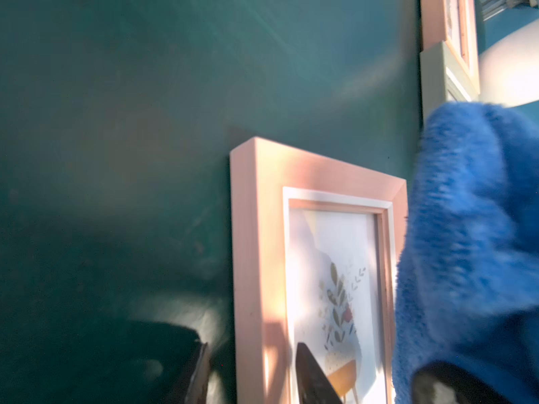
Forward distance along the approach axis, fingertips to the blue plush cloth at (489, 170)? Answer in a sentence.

The gripper's remaining advance to be level with the blue plush cloth at (489, 170) is 0.2 in.

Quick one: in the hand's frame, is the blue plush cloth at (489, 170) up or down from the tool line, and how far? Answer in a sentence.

The up/down offset of the blue plush cloth at (489, 170) from the tool axis, in the gripper's frame, is 2.6 in up.

